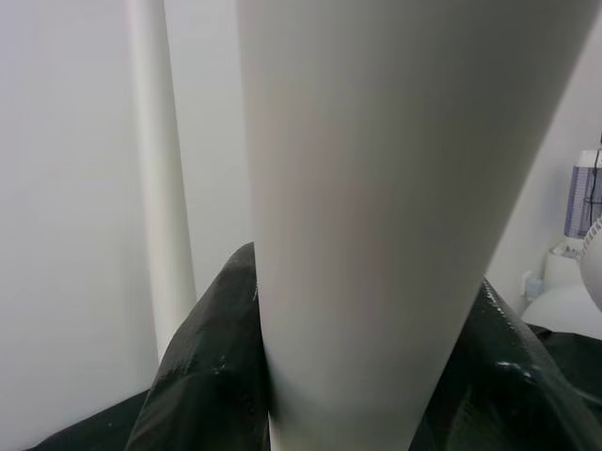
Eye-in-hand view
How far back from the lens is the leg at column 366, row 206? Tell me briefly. Maybe 5 centimetres.
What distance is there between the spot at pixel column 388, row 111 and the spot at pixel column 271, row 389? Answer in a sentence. They're about 5 centimetres apart.
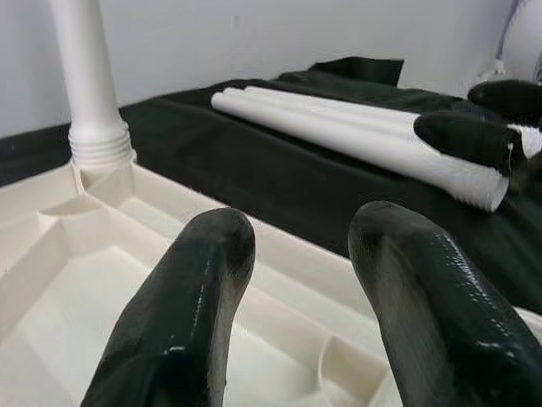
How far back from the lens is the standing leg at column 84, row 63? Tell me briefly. Maybe 32 centimetres.
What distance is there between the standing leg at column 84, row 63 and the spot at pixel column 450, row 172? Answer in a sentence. They're about 32 centimetres apart.
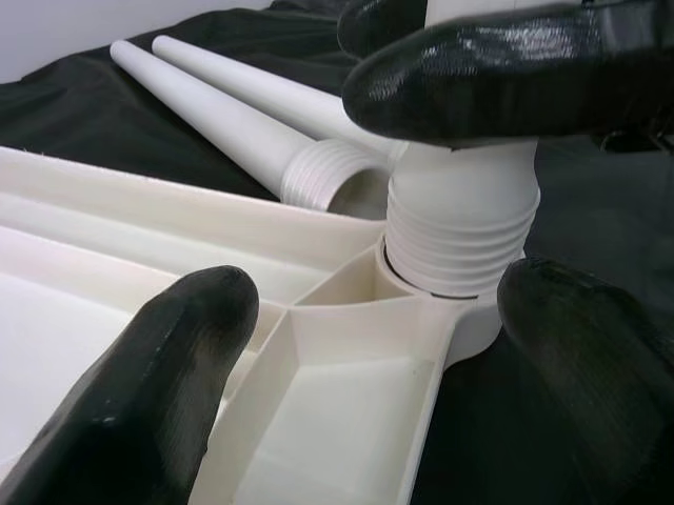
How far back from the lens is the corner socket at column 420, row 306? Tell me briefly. Maybe 14 centimetres.
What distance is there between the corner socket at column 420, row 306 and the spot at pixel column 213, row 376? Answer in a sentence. They're about 8 centimetres apart.
